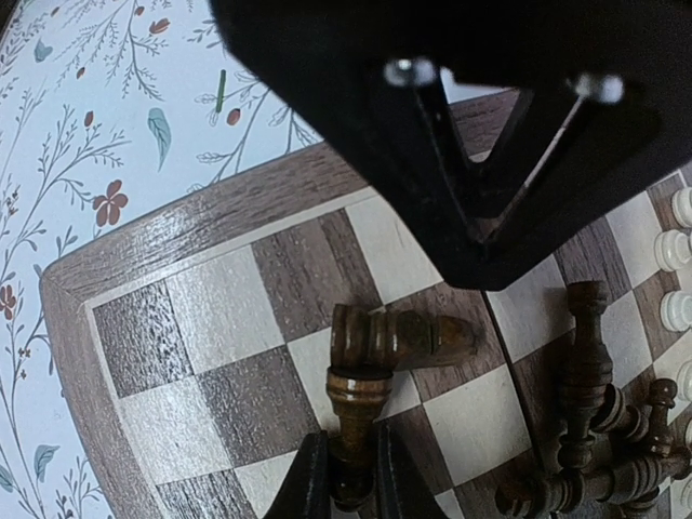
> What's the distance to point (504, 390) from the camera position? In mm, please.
99 mm
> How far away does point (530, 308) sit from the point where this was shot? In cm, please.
10.4 cm
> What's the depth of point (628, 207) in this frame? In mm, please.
111 mm
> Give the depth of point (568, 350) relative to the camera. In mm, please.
102 mm
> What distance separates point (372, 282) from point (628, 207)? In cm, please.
10.4 cm
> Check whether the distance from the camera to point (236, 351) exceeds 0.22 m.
no
